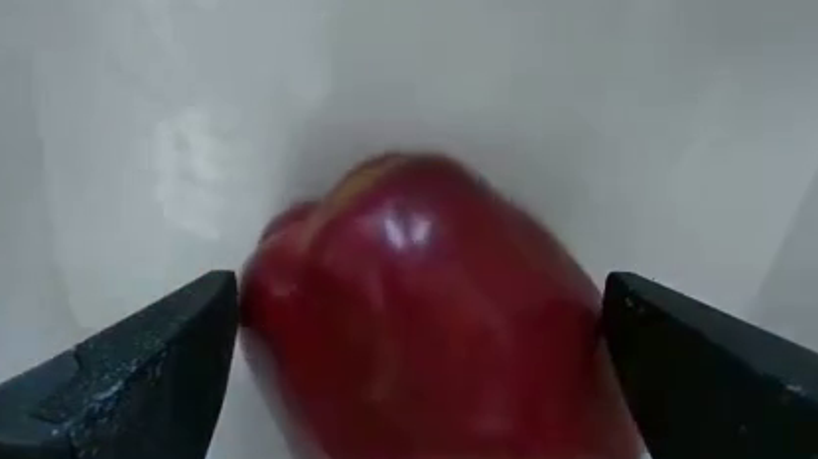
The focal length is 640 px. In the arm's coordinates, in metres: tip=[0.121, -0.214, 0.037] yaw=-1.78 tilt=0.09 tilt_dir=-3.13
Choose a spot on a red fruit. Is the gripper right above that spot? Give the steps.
Red fruit: at (428, 355)
Going straight down, the gripper lands at: (417, 294)
Error right in the picture: about 0.001 m
Error up in the picture: about -0.003 m
Picture right, in the arm's axes = (cos(yaw), sin(yaw)) = (cos(-1.78), sin(-1.78)) = (-0.208, -0.978)
Picture up, in the arm's axes = (-sin(yaw), cos(yaw)) = (0.978, -0.208)
Move = error right * picture right + error up * picture up = 0.001 * (-0.208, -0.978) + (-0.003) * (0.978, -0.208) = (-0.003, 0.000) m
Target = tip + move = (0.121, -0.214) + (-0.003, 0.000) = (0.118, -0.214) m
Length of the move = sqrt((-0.003)^2 + 0.000^2) = 0.003 m
Lined up (within 0.02 m)? 0.003 < 0.02, so yes
